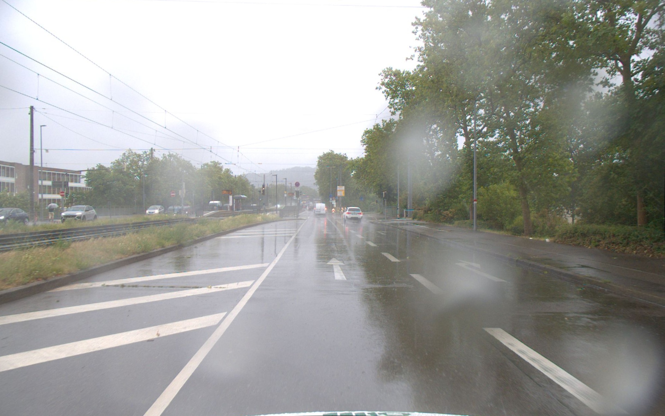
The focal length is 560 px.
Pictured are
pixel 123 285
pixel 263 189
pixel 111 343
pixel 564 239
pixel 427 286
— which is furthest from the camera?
pixel 263 189

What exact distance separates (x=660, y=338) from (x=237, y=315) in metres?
5.44

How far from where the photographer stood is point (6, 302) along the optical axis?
825cm

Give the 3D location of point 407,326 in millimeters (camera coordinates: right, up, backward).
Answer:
(902, -1501, -7265)

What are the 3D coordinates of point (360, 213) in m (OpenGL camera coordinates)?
(2.17, -0.77, -54.60)

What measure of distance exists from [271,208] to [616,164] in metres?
44.0

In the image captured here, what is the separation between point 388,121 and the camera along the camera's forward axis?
4616cm

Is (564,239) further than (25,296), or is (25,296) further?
(564,239)

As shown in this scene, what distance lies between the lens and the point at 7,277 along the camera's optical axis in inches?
362

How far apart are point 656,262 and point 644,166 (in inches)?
134

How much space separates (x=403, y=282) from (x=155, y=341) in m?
6.21

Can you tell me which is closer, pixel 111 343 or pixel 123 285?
pixel 111 343

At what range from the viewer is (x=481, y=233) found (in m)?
28.4

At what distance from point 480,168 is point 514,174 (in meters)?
10.0

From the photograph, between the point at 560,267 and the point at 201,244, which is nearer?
the point at 560,267

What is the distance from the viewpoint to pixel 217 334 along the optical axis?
6.69 m

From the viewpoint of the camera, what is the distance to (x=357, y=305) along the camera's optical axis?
8697 mm

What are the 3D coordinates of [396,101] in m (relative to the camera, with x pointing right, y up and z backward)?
(4.96, 8.37, -47.72)

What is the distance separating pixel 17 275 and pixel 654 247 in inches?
628

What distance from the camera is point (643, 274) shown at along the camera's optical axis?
12.0 meters

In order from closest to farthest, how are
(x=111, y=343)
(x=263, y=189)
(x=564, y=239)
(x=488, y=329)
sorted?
(x=111, y=343) → (x=488, y=329) → (x=564, y=239) → (x=263, y=189)

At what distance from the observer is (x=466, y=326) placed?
23.9ft

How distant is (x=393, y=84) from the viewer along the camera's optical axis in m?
46.4
